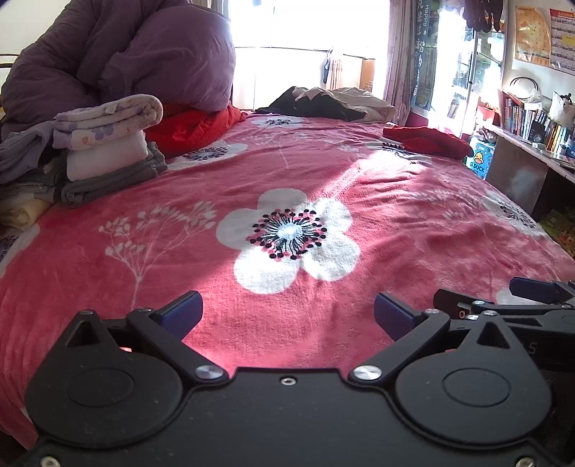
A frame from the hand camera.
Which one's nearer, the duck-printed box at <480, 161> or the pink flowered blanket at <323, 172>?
The pink flowered blanket.
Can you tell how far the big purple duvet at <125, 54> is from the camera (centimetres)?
50.3 centimetres.
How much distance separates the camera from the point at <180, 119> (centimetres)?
65.0 centimetres.
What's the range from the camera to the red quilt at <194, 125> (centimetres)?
69.1 centimetres.
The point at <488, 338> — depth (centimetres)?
7.2 centimetres.
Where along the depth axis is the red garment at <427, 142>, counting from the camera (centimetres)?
82.3 centimetres.
